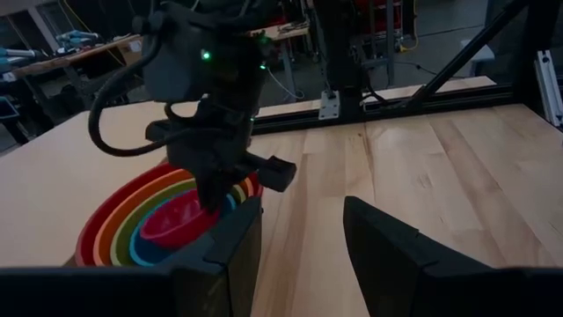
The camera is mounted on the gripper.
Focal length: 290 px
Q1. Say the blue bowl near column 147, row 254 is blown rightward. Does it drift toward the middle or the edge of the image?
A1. The middle

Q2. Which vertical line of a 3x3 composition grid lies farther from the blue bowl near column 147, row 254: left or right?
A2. Right

